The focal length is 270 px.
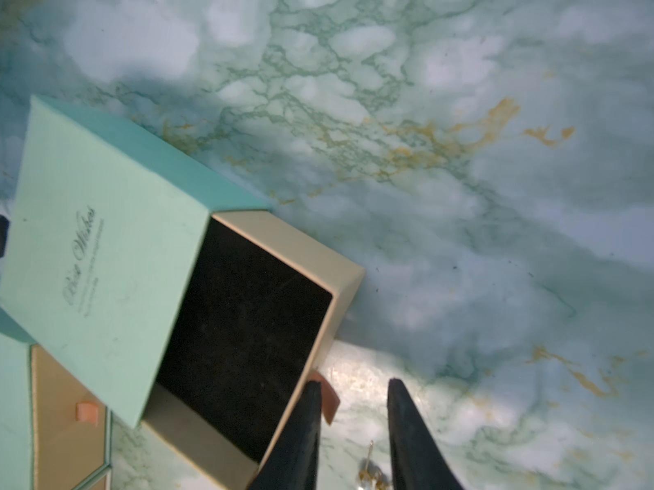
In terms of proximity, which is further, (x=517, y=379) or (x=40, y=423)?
(x=40, y=423)

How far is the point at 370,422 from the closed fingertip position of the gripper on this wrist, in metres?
0.033

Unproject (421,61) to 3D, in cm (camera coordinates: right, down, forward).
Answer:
(3.5, -6.2, 9.6)

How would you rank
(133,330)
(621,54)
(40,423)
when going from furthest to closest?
(40,423)
(133,330)
(621,54)

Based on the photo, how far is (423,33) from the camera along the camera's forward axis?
0.095 meters

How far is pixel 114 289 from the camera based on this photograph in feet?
0.359

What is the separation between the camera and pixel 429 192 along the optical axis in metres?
0.100

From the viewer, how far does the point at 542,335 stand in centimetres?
9.2

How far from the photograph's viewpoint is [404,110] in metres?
0.100

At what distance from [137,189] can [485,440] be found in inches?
6.10

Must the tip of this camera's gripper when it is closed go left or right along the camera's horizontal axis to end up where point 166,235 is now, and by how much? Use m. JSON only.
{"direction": "left", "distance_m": 0.062}

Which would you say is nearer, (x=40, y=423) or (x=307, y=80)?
(x=307, y=80)

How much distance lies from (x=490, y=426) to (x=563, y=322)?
4.5cm

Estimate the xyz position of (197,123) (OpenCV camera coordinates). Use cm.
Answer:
(-6.0, -5.3, 13.1)

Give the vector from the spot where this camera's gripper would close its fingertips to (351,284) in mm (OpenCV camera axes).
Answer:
(2, -36, 4)

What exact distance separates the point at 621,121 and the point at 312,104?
0.105 meters

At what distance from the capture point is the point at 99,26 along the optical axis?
0.145 meters

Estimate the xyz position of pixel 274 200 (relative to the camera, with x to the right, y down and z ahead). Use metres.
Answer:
(-0.022, -0.019, 0.122)

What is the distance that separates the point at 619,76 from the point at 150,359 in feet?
0.594

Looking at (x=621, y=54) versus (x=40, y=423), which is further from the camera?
(x=40, y=423)

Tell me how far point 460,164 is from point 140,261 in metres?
0.119

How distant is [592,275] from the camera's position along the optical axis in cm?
8.5

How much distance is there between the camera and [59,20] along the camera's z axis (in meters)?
0.154

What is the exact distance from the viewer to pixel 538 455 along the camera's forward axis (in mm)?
97

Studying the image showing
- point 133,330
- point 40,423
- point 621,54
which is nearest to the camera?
point 621,54

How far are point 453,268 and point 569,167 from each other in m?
0.048

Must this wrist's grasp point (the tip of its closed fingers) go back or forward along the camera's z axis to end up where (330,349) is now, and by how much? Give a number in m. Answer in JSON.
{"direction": "forward", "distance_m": 0.024}
